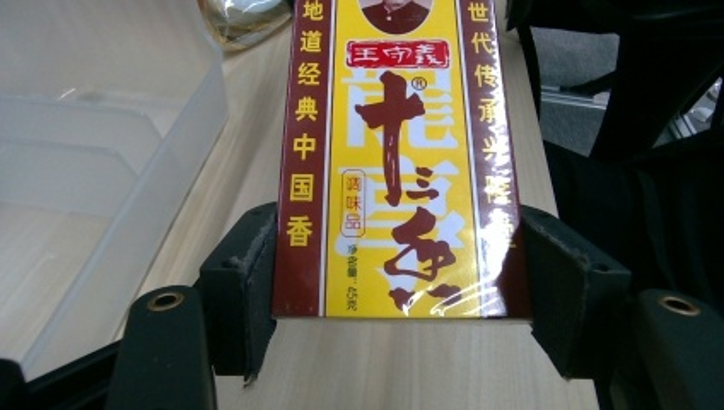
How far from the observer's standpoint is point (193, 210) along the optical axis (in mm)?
220

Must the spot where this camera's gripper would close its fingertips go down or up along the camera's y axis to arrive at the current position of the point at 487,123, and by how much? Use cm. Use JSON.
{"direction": "up", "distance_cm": 2.9}

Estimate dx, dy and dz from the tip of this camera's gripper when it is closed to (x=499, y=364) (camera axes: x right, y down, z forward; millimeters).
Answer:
(56, 69, 64)

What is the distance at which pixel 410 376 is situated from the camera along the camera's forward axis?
172 millimetres

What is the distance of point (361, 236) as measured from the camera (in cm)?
8.8

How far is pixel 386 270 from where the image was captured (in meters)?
0.085

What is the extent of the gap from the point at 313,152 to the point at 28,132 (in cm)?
23.1

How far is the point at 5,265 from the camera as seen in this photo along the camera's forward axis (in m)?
0.193

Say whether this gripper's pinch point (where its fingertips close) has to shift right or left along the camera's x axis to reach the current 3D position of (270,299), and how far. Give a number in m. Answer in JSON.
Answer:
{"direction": "left", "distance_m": 0.030}

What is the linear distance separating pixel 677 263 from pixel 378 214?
32.2 centimetres

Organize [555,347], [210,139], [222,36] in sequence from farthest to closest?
[222,36] > [210,139] > [555,347]

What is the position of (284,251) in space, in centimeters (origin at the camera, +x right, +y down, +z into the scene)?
(-1.8, 1.1, 8.7)

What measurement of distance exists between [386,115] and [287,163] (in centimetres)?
2.9

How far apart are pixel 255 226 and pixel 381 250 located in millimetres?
29

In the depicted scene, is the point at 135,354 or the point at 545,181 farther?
the point at 545,181

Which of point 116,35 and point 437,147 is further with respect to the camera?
point 116,35

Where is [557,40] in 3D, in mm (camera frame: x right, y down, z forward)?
(914, -774, 1723)

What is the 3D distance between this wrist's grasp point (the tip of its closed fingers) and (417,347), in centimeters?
9.3

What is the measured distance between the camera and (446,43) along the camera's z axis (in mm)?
105

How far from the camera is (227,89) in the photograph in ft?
0.947

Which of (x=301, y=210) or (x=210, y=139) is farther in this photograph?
(x=210, y=139)

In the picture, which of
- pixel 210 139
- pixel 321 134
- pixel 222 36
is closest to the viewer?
pixel 321 134

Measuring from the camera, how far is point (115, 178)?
0.629 feet

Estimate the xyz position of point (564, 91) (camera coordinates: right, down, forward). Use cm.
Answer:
(80.8, -45.6, 147.3)

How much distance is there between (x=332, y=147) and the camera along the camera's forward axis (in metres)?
0.095

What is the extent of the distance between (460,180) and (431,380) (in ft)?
0.391

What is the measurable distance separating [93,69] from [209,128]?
11.9 cm
